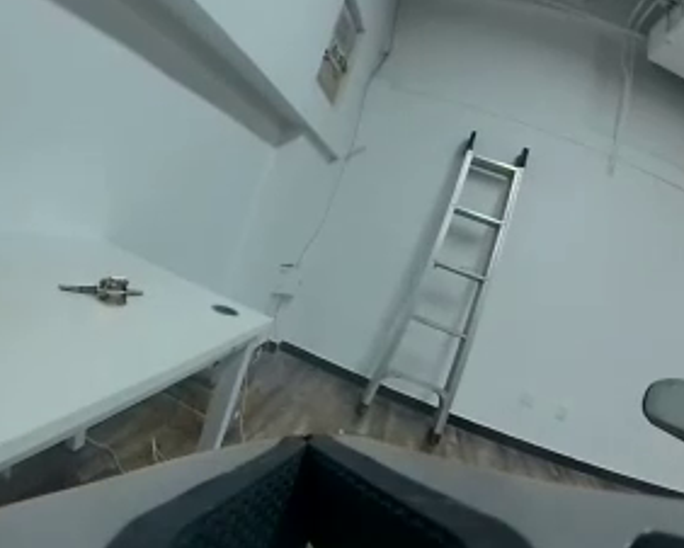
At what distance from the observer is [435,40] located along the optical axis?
2.415 metres

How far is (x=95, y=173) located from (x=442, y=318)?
2.228 metres

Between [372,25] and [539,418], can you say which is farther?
[539,418]

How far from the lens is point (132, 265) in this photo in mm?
900

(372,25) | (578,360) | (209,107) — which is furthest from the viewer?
(578,360)

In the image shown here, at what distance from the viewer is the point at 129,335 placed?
542mm

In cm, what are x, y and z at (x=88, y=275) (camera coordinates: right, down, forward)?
(-55.8, 0.7, 70.1)

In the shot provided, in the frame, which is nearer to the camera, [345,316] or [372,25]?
[372,25]

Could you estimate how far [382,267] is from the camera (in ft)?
8.449

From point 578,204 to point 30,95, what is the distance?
288.6cm

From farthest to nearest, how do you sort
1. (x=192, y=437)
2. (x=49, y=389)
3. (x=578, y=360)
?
(x=578, y=360) > (x=192, y=437) > (x=49, y=389)

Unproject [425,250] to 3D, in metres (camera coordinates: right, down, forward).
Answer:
(0.579, -0.157, 2.516)

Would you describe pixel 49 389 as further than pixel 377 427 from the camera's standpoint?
No

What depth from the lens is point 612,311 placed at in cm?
228.5

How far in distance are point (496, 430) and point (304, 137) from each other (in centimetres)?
235.2

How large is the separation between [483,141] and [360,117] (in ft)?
2.935

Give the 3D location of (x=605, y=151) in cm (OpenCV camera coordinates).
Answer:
(187.2, -84.0, 225.1)

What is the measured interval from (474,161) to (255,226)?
1.510 m

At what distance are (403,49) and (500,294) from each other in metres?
1.903

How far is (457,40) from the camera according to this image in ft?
7.833

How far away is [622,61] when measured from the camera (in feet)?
7.059

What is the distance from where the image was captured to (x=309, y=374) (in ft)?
8.331

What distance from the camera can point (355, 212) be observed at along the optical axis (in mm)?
2581
